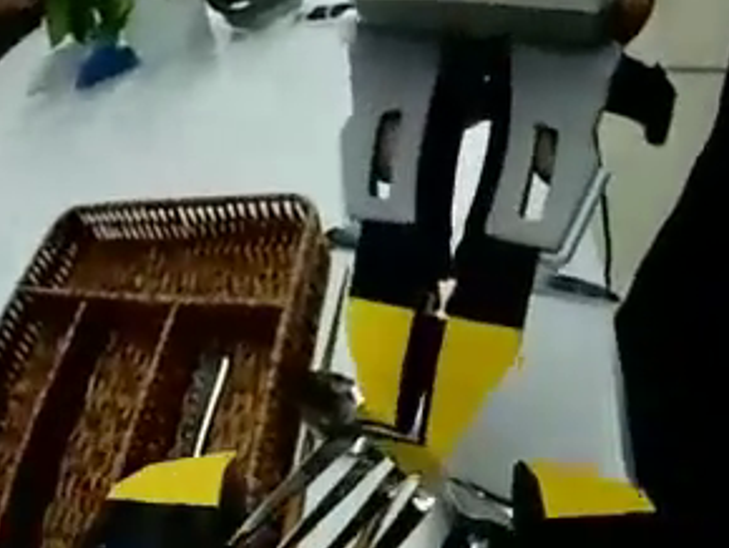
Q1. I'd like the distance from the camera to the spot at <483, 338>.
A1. 5.7 inches

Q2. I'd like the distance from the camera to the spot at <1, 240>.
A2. 18.3 inches

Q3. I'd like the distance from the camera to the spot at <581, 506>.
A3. 3.3 inches

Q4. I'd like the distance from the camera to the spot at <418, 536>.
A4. 11.0 inches

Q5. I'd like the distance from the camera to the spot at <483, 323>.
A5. 5.7 inches

